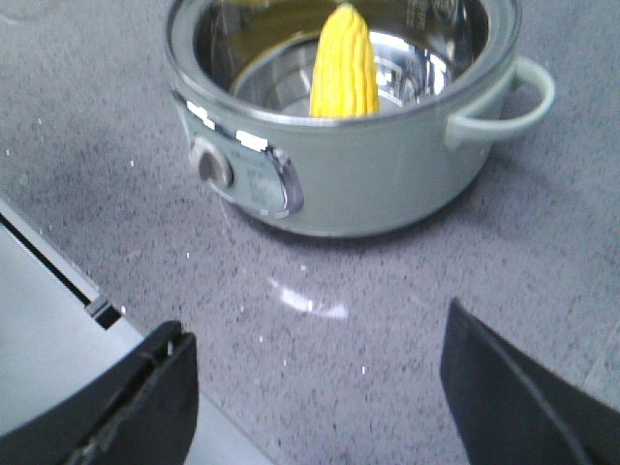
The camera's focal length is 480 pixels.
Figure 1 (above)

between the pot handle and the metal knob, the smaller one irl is the metal knob.
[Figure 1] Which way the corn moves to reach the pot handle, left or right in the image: right.
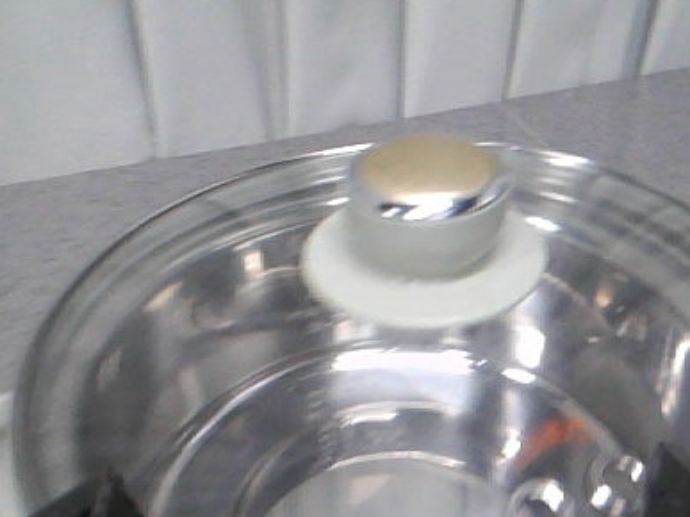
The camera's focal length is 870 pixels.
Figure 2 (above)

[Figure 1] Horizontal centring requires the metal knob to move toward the right.
